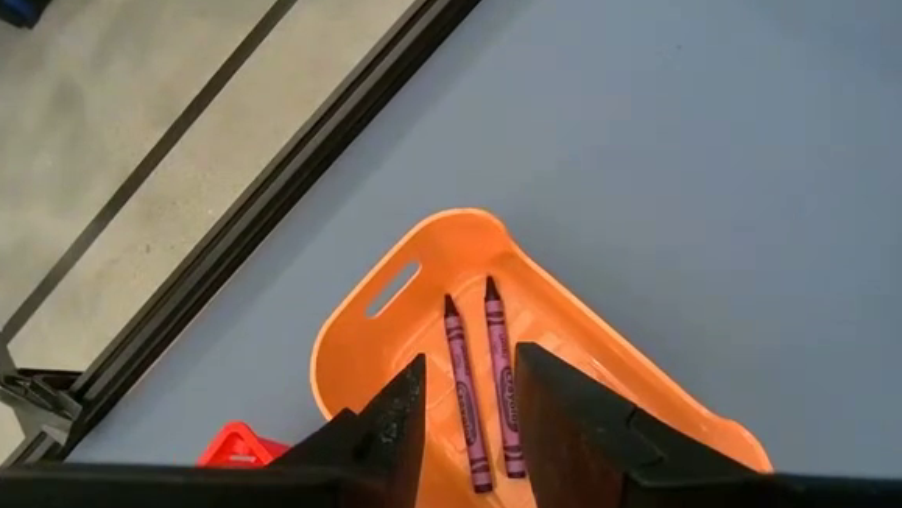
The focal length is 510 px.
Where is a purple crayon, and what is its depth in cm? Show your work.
Position in the image: (480, 472)
Opposite edges: (446, 295), (484, 491)
Apparent size = sqrt((484 - 446)^2 + (491 - 295)^2) = 200 px
Actual size ≈ 9.1 cm
Depth = focal length * actual size / apparent size = 510 * 9.1 / 200 = 23.2 cm
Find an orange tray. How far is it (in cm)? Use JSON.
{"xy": [460, 246], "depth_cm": 22.4}
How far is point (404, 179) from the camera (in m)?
0.286
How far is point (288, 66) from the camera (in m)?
1.477
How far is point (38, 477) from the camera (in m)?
0.035
